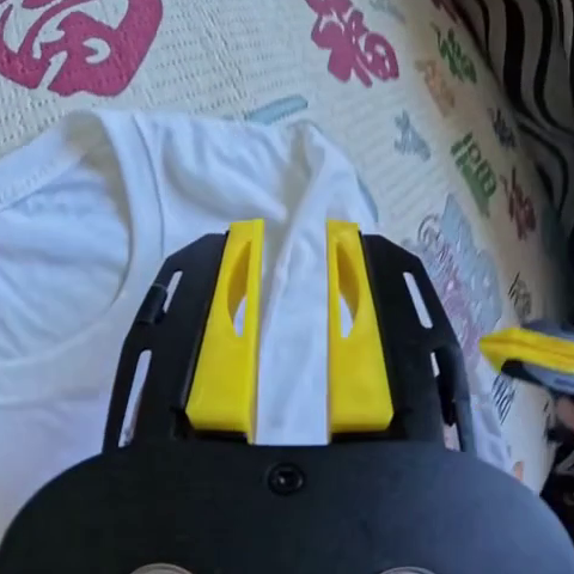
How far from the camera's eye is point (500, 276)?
421mm

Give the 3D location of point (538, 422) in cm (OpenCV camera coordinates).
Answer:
(41.7, 25.3, 45.9)

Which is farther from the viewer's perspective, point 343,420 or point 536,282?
point 536,282

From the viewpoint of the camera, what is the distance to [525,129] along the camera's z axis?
54.1cm

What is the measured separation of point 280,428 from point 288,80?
0.950 feet

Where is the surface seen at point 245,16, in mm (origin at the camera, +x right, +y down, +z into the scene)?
(-42, -253, 247)

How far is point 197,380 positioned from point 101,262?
15.2 cm

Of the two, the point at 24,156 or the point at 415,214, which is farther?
the point at 415,214

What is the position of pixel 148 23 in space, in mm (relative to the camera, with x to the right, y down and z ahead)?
(-117, -207, 202)

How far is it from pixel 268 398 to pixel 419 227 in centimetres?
22.8

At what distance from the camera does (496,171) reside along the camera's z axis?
1.508 ft

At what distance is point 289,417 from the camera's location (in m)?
0.24

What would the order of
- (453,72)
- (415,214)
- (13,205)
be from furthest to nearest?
(453,72) → (415,214) → (13,205)

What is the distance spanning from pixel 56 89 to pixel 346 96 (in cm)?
26.4

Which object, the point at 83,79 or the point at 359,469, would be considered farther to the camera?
the point at 83,79

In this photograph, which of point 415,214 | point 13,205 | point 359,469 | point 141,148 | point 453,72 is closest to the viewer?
point 359,469

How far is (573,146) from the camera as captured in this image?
0.48m

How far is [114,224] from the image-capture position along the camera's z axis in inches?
7.59

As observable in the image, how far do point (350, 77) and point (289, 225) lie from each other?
0.628ft

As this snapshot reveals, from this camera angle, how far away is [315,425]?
24.8 centimetres

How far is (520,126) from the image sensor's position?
544 millimetres

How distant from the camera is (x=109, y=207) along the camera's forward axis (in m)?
0.19

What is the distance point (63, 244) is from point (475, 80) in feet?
2.15
